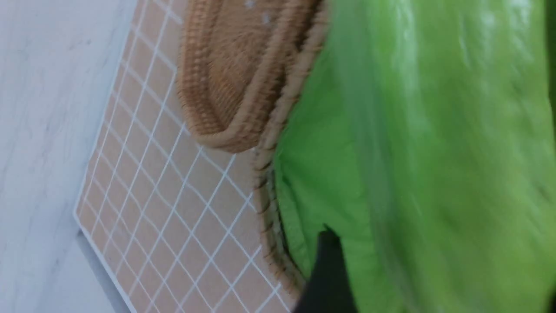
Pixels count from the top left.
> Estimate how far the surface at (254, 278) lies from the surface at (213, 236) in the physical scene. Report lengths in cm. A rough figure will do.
7 cm
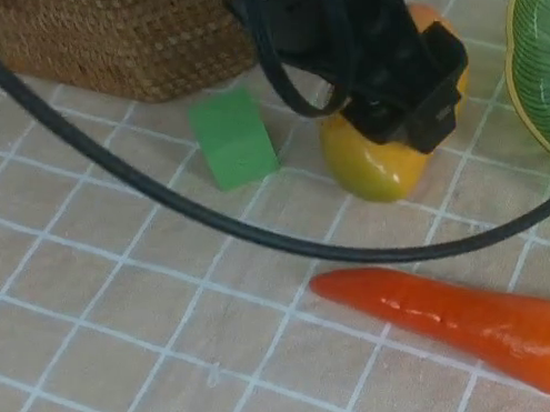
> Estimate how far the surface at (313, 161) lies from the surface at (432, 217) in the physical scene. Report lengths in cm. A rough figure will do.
7 cm
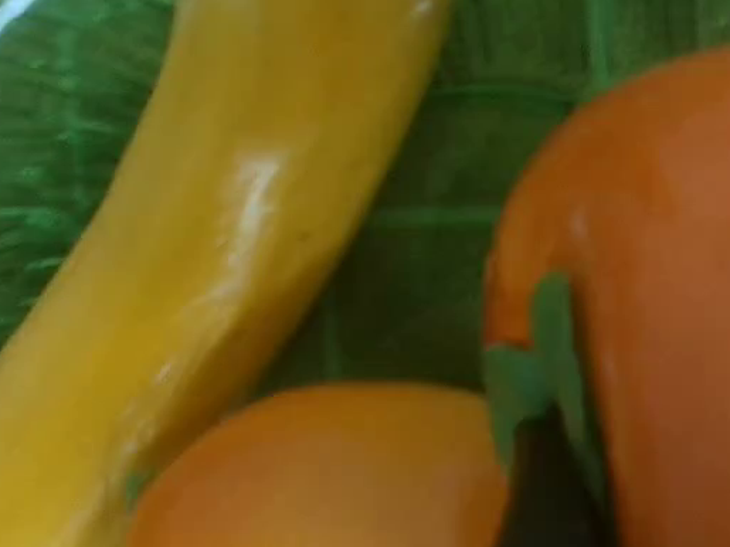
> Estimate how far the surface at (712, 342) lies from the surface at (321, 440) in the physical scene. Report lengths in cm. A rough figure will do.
9 cm
